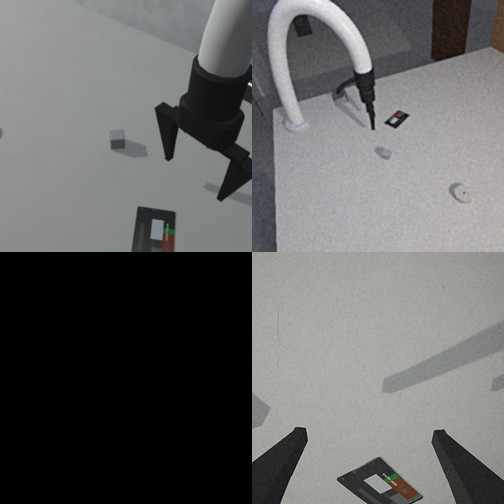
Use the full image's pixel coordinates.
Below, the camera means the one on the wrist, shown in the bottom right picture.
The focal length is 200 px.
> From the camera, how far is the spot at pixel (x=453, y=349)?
About 14.3 centimeters.
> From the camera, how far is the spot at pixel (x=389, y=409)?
About 15.6 centimeters.
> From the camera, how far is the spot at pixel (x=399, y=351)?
About 14.2 centimeters.
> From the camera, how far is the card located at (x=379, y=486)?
About 18.1 centimeters.
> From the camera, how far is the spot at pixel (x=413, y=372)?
About 14.8 centimeters.
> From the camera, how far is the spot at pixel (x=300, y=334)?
About 13.6 centimeters.
